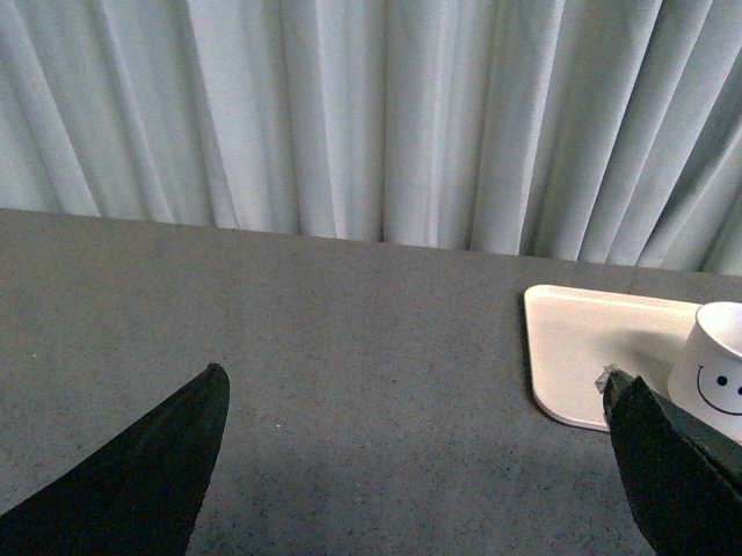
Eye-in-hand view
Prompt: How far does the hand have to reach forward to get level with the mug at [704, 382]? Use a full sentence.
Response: The mug at [704, 382] lies ahead of the gripper tips, along the gripper axis, by 22.0 centimetres.

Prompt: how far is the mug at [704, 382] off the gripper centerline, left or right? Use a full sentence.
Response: To line the gripper up with the mug at [704, 382], it needs to move 27.7 centimetres right.

